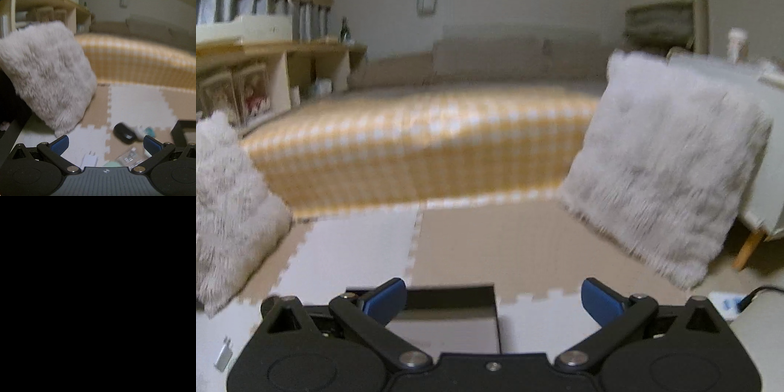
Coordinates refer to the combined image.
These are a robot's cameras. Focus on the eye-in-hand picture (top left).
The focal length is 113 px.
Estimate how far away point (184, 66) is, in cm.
45.9
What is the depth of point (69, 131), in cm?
36.4
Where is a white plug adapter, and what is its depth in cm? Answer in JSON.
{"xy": [89, 159], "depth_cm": 27.2}
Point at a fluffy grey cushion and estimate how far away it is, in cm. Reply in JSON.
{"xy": [46, 75], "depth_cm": 25.7}
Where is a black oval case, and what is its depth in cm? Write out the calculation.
Location: (124, 134)
Opposite edges: (114, 126), (133, 141)
Span in the image = √((133 - 114)² + (141 - 126)²) = 24 px
Real span ≈ 7.7 cm
Depth = focal length × real span / span in the image = 113 × 7.7 / 24 = 36.3 cm
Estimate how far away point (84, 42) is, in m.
0.453
